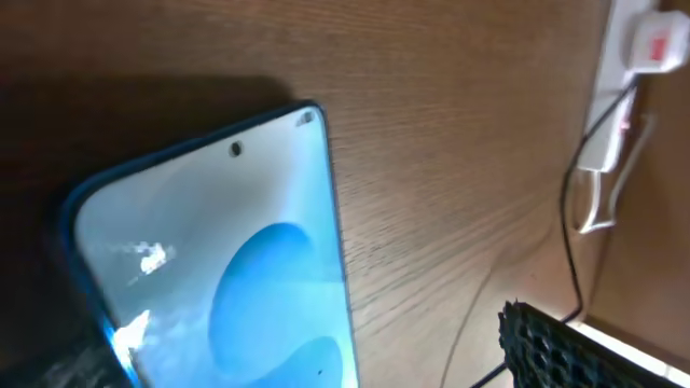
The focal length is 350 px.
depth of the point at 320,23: 11cm.
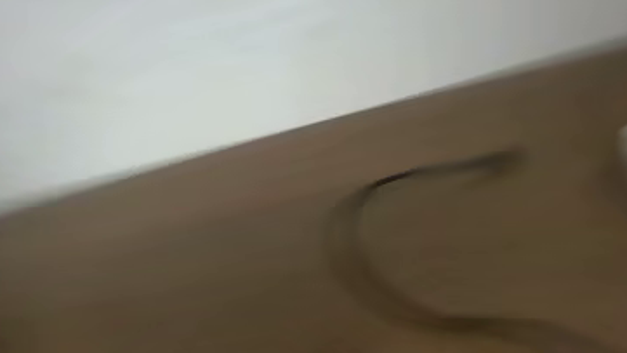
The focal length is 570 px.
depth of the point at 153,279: 46cm.
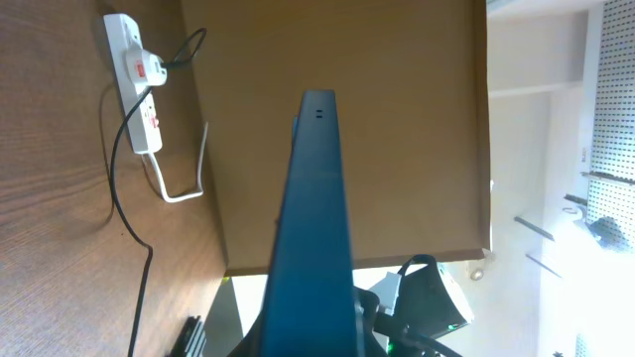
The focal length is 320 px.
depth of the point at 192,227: 70cm.
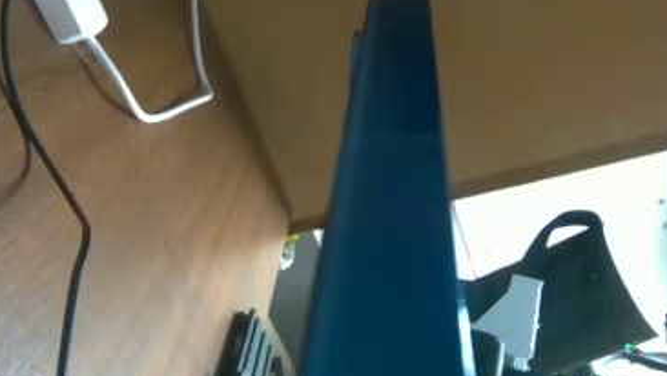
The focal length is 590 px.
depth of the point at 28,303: 40cm.
